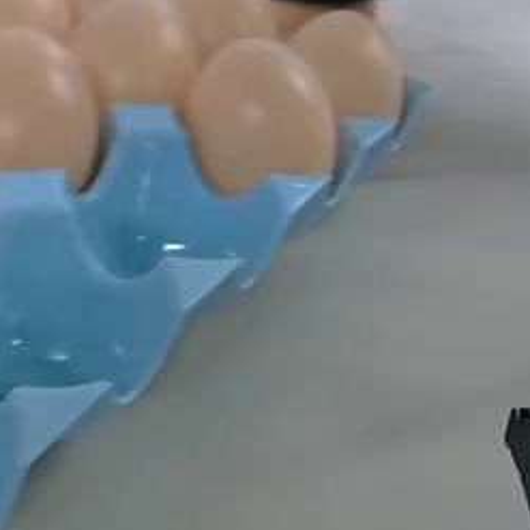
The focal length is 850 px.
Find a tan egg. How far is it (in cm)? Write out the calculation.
Location: (260, 116)
Endpoints: (189, 130), (327, 96)
Size in the image = sqrt((327 - 189)^2 + (130 - 96)^2) = 142 px
Physical size ≈ 3.9 cm
Depth = focal length * physical size / size in the image = 850 * 3.9 / 142 = 23.3 cm
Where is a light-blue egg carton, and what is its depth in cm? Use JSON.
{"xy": [74, 297], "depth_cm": 19.1}
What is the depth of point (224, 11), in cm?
27.6
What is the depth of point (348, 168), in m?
0.240
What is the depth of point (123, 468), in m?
0.181
